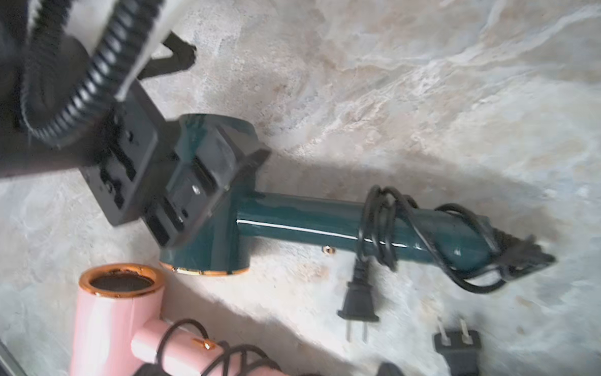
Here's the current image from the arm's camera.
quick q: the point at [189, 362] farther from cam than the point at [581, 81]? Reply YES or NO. YES
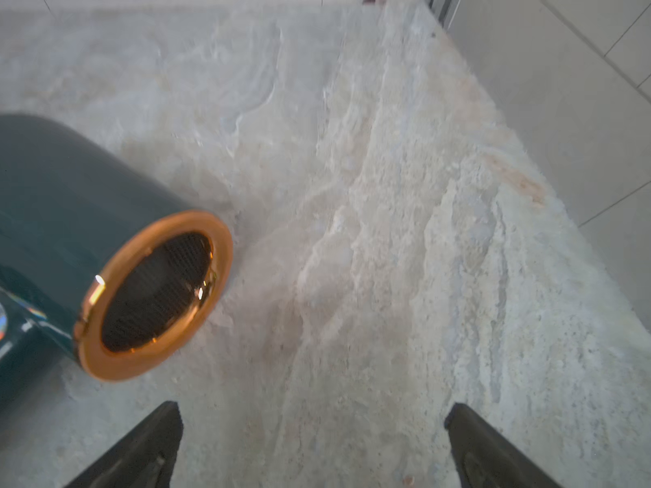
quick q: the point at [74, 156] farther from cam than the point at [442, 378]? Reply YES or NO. NO
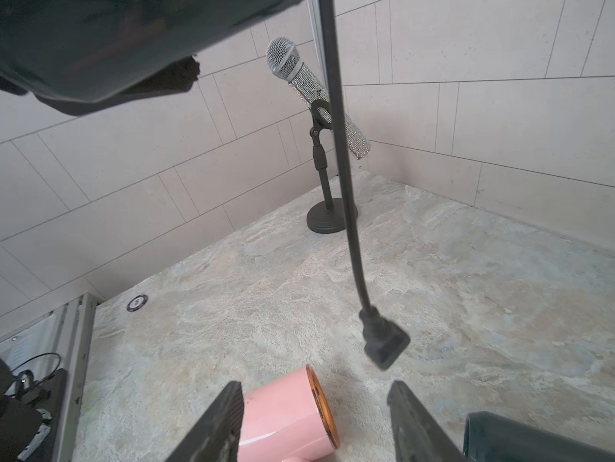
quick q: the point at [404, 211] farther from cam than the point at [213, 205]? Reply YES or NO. NO
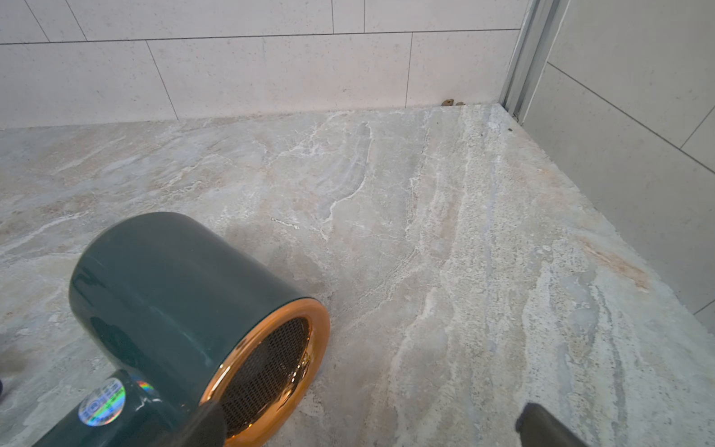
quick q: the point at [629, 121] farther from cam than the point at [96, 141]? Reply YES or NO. NO
